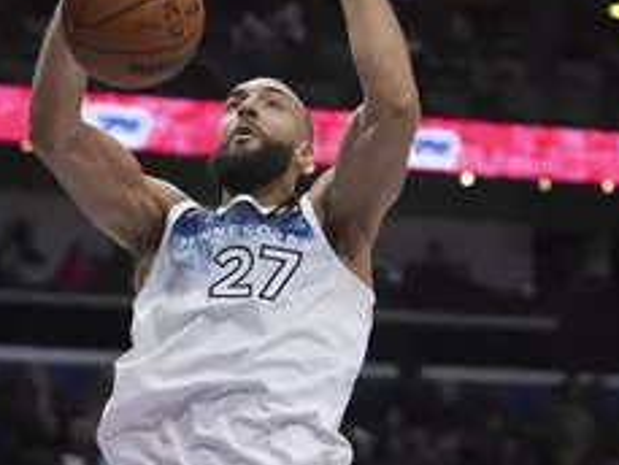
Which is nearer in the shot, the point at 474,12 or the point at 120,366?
the point at 120,366

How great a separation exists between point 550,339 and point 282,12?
11.5 ft

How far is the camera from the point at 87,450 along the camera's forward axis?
1739 centimetres

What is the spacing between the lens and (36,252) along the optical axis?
20.1m

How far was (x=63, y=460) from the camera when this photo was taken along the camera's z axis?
17320 millimetres

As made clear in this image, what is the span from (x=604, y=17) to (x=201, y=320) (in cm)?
1704

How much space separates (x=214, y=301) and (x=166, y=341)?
0.12m

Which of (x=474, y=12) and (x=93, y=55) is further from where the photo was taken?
(x=474, y=12)

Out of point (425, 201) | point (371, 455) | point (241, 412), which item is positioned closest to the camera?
point (241, 412)

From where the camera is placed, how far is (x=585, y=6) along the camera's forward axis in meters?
22.9

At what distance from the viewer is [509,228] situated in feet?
73.9

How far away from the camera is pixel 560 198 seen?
21.5m

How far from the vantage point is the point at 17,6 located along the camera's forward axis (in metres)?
18.4

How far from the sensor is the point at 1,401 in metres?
17.8

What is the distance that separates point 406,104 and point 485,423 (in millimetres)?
13854

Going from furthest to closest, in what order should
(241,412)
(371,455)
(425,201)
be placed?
(425,201)
(371,455)
(241,412)

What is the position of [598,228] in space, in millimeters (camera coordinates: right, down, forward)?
(2241, -31, 21689)

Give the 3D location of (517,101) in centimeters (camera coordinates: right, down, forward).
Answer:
(141, -89, 1891)

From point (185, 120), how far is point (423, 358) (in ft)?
12.3

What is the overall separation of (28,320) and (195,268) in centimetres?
1400

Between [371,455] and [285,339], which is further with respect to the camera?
[371,455]

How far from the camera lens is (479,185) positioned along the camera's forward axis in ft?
70.8

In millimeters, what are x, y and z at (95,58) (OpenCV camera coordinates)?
(-405, -330, 5295)
